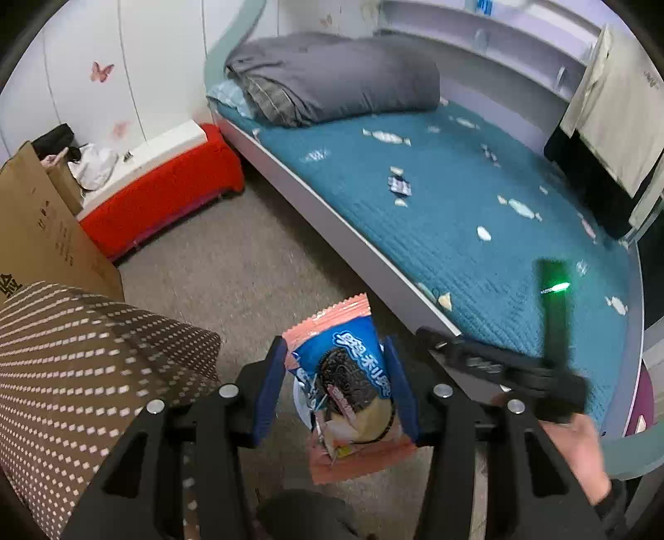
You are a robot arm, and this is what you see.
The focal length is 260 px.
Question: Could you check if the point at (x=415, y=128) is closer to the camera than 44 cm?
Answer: No.

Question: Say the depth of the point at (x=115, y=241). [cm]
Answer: 82.9 cm.

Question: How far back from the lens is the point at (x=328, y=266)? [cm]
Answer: 99.6 cm.

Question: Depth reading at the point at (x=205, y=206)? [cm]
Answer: 116.8 cm.

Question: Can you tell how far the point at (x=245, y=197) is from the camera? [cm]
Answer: 120.8 cm.

